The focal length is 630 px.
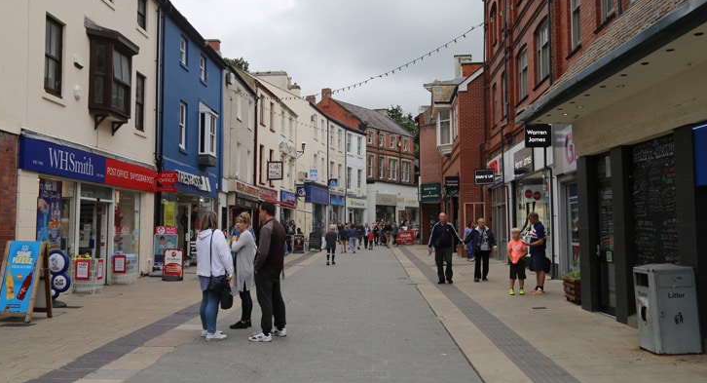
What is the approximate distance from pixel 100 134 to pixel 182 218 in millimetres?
7108

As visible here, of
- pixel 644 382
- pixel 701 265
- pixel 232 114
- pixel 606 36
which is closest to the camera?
pixel 644 382

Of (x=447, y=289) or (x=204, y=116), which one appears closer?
(x=447, y=289)

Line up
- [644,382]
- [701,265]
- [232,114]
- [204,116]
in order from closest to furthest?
1. [644,382]
2. [701,265]
3. [204,116]
4. [232,114]

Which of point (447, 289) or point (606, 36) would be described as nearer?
point (606, 36)

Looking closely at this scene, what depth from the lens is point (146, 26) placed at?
18398 mm

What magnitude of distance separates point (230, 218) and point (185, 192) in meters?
7.02

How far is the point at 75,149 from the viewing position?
1345cm

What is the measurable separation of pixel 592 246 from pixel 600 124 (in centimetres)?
206

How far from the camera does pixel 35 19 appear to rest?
12.0 metres

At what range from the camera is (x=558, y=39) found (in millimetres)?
15937

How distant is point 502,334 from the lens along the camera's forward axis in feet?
28.3

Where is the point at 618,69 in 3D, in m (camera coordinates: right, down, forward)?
(2.94, -1.35, 6.99)

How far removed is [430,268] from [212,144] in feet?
33.1

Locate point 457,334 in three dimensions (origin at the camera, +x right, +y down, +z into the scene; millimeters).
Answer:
(1420, 1960, 8636)

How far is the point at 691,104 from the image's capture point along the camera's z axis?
23.6 ft

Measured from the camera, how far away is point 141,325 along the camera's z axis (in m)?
9.41

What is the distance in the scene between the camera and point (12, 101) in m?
11.2

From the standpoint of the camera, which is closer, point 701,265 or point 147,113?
point 701,265

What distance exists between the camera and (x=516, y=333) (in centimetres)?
867

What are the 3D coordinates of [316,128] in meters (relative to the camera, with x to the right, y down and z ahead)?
(-2.85, -4.94, 49.10)

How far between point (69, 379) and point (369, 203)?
187 feet

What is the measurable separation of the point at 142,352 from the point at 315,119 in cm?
4194
